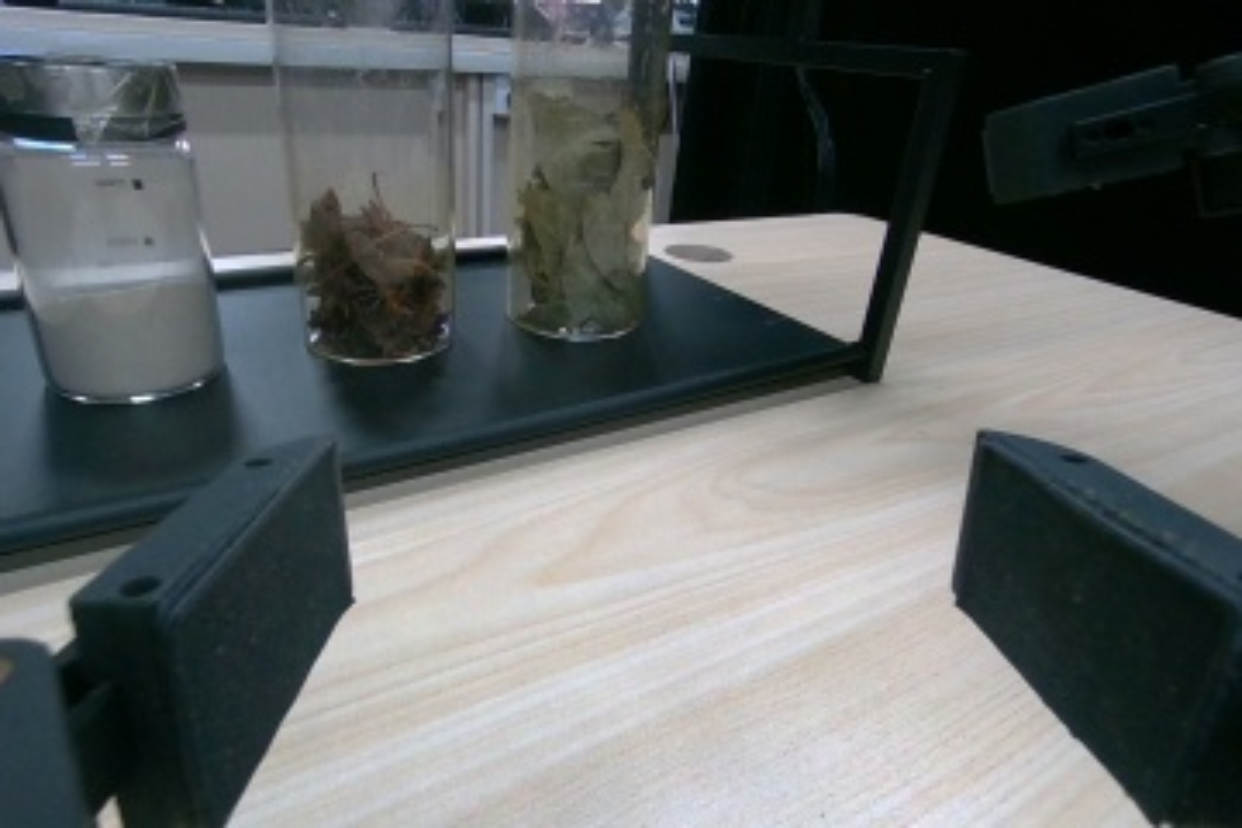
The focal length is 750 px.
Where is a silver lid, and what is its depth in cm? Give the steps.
Pixel: (53, 94)
Edges: (75, 141), (79, 58)
Apparent size = sqrt((79 - 75)**2 + (141 - 58)**2) = 83 px
True size ~ 2.3 cm
Distance = focal length * true size / apparent size = 750 * 2.3 / 83 = 20.8 cm
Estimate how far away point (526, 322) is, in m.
0.343
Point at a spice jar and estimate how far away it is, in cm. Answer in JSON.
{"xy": [363, 50], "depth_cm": 24.9}
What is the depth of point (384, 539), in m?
0.215
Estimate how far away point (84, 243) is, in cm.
23.1
